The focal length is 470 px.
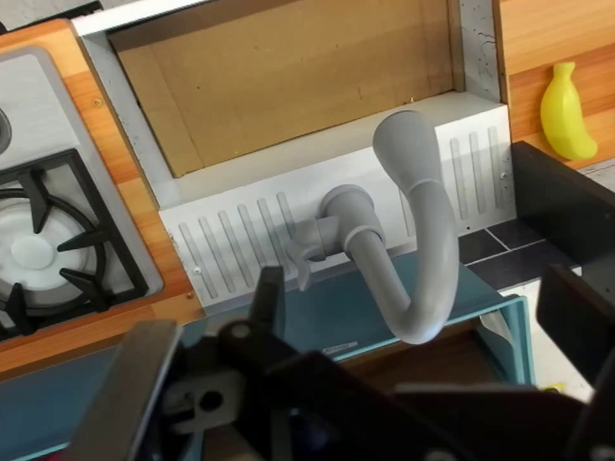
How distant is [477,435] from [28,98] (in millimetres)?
372

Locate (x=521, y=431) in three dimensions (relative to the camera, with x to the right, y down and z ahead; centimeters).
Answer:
(3.9, 3.6, 8.3)

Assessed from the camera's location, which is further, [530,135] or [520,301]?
[530,135]

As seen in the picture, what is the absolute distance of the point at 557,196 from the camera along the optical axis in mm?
377

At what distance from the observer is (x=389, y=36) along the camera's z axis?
1.509 feet

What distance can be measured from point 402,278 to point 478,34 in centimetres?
23.6

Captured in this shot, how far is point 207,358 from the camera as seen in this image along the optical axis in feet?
0.369

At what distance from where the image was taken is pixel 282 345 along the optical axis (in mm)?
108

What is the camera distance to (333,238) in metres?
0.377

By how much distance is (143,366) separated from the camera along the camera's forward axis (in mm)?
101

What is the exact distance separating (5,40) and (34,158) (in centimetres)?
8.2

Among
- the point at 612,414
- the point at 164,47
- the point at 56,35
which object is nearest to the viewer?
the point at 612,414

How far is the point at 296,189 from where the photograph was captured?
0.420m

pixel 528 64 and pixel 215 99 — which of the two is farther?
pixel 215 99

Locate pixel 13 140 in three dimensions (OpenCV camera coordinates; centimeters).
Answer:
(-21.2, -6.5, 35.4)

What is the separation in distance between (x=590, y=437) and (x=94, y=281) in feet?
1.290

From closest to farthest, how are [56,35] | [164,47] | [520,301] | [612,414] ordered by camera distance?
1. [612,414]
2. [520,301]
3. [56,35]
4. [164,47]

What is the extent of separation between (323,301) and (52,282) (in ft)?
0.725

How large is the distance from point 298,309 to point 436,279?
161mm

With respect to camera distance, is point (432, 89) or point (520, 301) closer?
point (520, 301)

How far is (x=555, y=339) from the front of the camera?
14.4cm

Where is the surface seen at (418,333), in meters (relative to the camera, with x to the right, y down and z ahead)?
(0.066, 0.061, 0.273)

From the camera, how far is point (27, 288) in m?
0.394
